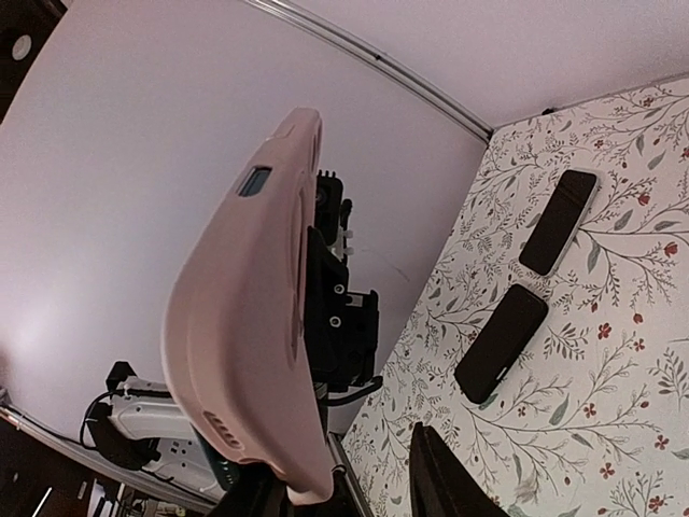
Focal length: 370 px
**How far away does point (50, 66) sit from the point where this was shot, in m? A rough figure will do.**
Around 0.50 m.

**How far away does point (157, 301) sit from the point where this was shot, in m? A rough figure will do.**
Around 0.61 m.

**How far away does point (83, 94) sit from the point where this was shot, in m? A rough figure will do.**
Around 0.53 m.

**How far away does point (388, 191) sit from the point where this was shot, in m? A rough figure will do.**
Around 0.71 m.

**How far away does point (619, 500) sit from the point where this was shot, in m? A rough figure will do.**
Around 0.19 m.

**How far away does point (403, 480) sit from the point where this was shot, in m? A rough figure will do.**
Around 0.45 m.

